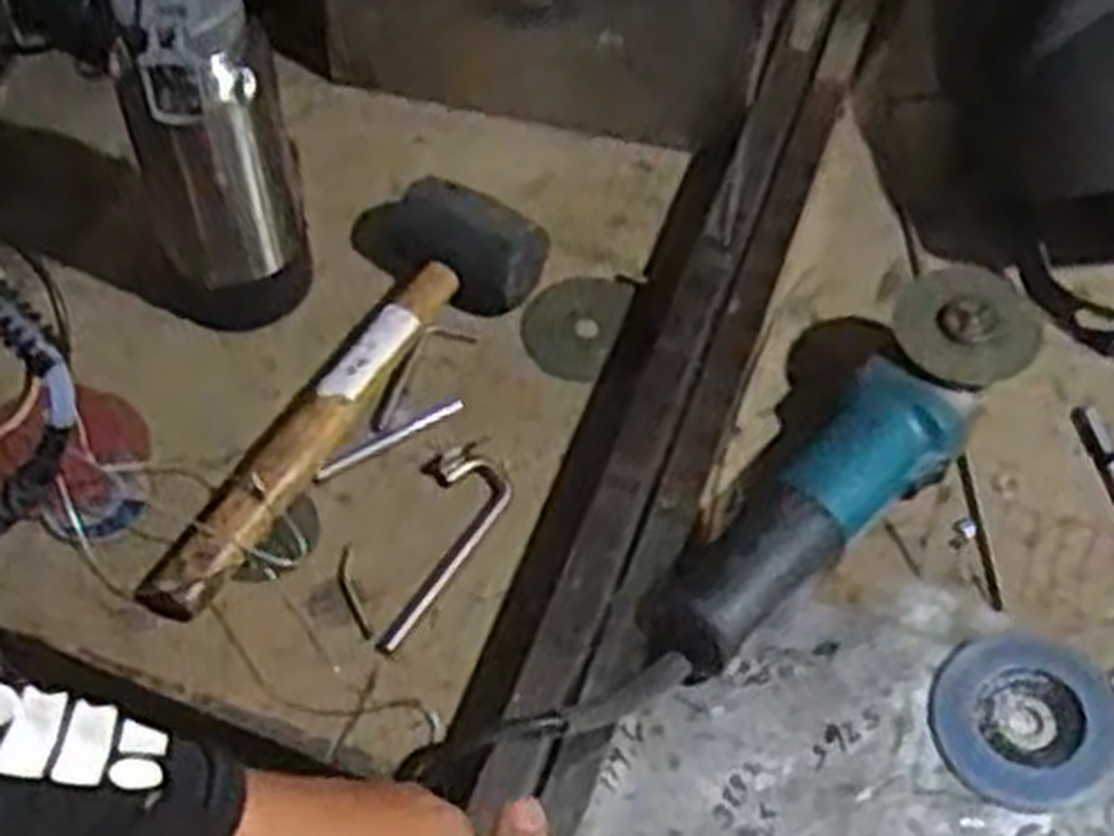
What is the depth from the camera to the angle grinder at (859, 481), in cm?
79.0
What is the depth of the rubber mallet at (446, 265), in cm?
85.7
